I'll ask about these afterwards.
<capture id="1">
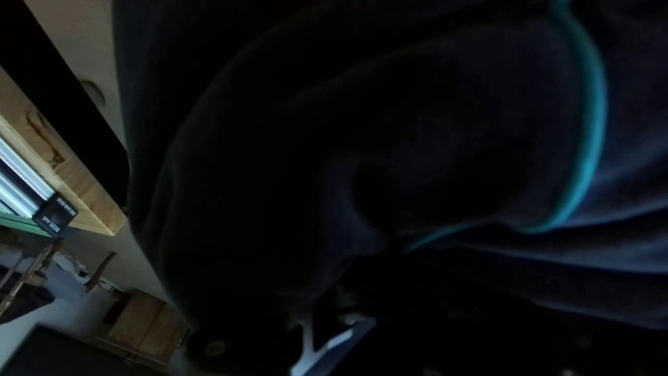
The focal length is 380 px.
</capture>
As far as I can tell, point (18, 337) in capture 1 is three hundred nine centimetres from the camera.
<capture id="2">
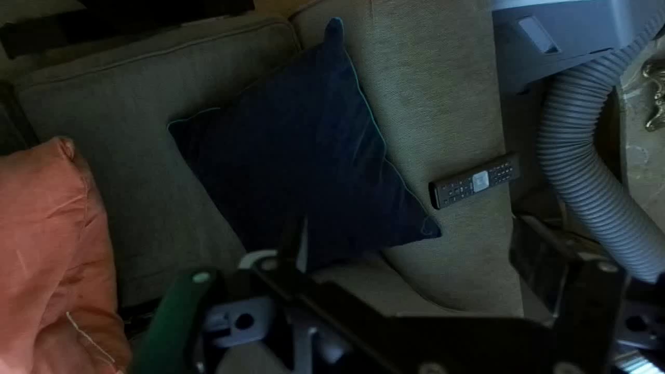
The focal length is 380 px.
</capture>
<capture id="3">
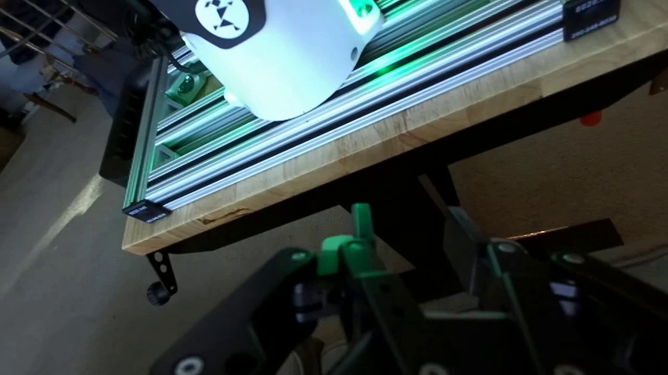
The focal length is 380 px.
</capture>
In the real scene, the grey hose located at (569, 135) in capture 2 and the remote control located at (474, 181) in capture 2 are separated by thirty-eight centimetres, point to point.
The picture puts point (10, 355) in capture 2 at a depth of forty-eight centimetres.
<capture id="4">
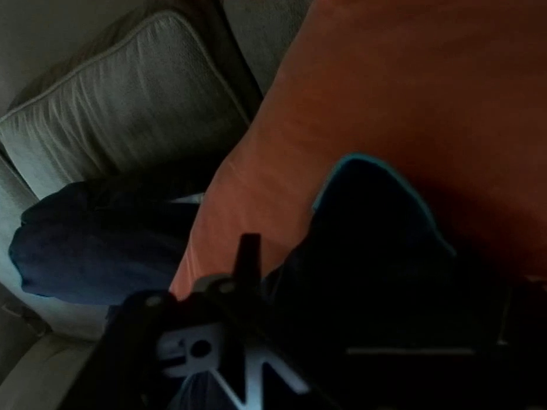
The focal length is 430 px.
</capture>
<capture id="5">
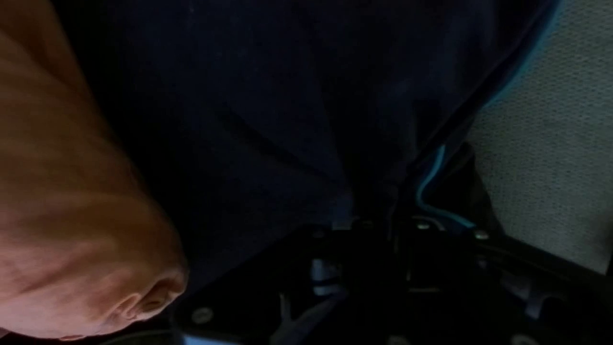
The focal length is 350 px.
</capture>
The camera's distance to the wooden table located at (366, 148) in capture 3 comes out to thirty-six centimetres.
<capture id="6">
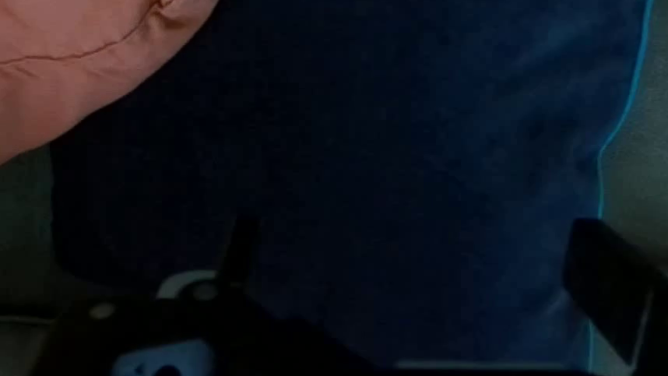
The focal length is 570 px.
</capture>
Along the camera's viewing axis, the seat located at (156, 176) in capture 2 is seventy-nine centimetres out.
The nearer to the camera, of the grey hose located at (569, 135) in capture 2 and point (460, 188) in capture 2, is point (460, 188) in capture 2.
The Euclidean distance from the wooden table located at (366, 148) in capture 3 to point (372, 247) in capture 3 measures twenty-four centimetres.
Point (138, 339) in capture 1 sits three hundred thirty-eight centimetres from the camera.
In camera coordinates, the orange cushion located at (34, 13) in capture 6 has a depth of twenty-seven centimetres.
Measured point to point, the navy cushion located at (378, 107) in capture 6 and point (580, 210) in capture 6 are fourteen centimetres apart.
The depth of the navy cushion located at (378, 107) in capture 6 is thirty-one centimetres.
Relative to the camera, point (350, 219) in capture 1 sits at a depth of ten centimetres.
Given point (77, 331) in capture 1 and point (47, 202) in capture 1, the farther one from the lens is point (77, 331) in capture 1.
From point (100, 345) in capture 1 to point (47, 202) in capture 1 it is three hundred sixty-eight centimetres.
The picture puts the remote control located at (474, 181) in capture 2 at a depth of sixty-eight centimetres.
